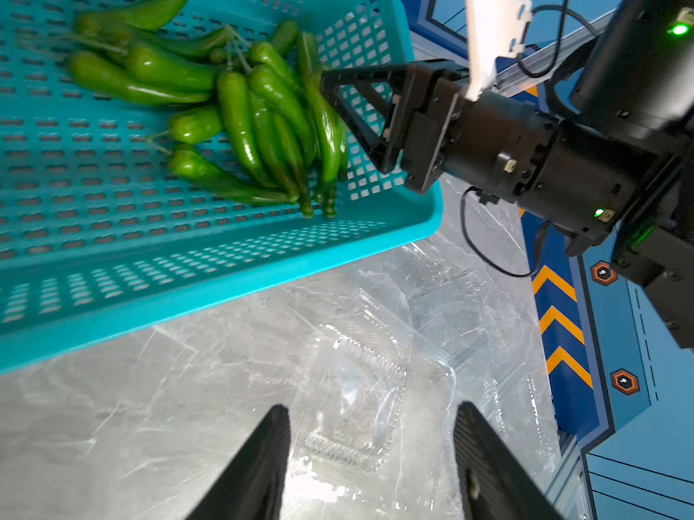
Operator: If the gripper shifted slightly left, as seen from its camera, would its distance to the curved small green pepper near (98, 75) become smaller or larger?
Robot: Smaller.
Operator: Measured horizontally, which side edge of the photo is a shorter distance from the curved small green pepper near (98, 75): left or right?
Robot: Left.
